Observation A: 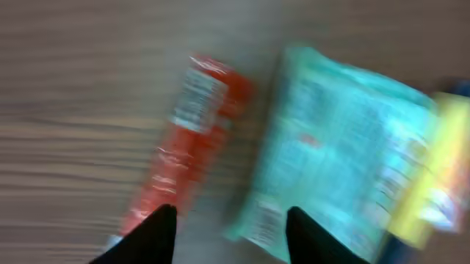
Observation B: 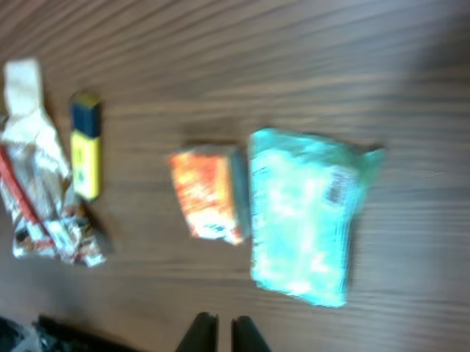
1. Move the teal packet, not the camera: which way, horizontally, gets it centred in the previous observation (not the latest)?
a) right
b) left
b
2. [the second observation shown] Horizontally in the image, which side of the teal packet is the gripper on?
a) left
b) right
a
